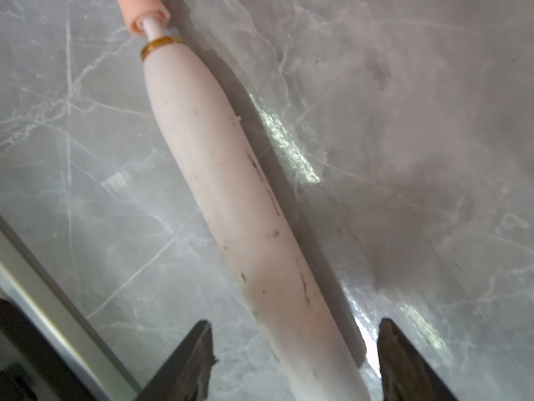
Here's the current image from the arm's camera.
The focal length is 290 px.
vertical offset, wrist-cam image, gripper line to the toothbrush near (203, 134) Answer: 5.7 centimeters up.
Looking at the image, is the toothbrush situated on the gripper's left or right? Answer: Left.
The toothbrush: how far in front of the fingers, along the direction the hand points? Answer: About 2.2 centimeters.
